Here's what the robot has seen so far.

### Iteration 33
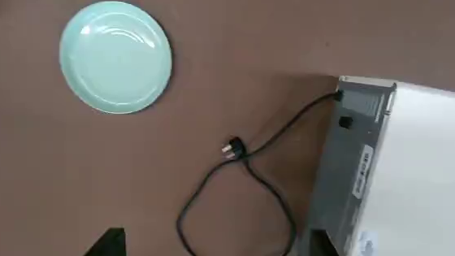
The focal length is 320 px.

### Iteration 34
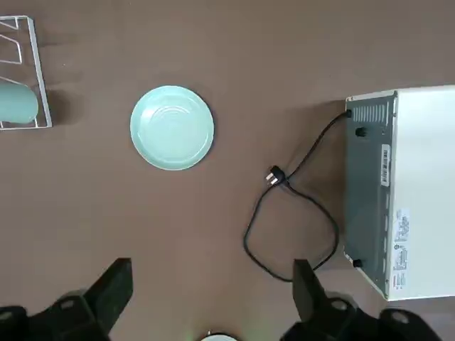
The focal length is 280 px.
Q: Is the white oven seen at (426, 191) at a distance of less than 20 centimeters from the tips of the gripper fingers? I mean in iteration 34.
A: no
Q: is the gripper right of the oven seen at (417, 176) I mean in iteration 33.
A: no
